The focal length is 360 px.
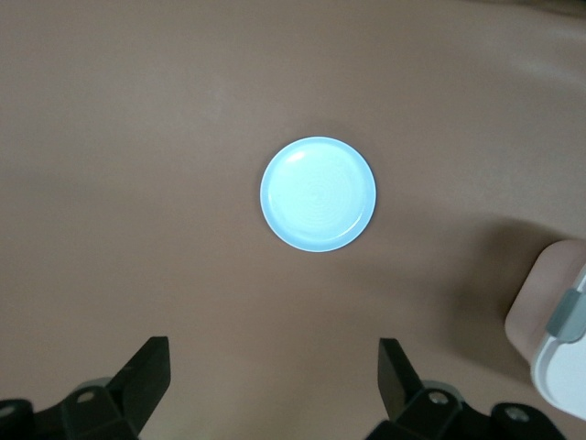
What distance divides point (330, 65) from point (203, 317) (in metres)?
0.481

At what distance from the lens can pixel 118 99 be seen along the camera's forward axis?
0.594 meters

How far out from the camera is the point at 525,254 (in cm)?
57.8

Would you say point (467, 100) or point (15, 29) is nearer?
point (467, 100)

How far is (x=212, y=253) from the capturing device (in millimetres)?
621

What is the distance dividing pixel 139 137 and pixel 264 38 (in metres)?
0.264

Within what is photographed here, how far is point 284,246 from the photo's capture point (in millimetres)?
609

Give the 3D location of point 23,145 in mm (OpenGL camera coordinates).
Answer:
(-480, 138, -619)

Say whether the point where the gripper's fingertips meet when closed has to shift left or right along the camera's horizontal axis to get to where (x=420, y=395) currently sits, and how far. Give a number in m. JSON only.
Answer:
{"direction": "right", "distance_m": 0.049}

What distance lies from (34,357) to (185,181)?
465mm

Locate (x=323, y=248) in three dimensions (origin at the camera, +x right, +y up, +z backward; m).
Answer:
(0.046, -0.041, -0.590)

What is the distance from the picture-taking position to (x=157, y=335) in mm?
653

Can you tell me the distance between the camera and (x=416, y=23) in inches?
21.28

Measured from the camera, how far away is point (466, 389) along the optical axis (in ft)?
2.040

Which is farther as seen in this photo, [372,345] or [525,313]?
[372,345]

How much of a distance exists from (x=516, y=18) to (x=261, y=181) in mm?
460

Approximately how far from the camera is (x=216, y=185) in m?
0.603

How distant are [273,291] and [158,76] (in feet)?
1.345

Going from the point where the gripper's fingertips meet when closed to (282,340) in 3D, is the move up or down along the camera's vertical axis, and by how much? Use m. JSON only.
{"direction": "down", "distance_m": 0.146}

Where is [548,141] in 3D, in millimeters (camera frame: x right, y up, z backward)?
(395, 129, -550)

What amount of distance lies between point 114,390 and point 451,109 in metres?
0.584

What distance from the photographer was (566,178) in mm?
556

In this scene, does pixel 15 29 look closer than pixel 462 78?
No

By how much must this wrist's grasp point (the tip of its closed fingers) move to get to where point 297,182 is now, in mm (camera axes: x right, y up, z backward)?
(12, 129, -418)

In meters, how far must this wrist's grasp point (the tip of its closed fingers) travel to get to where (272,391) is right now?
0.548
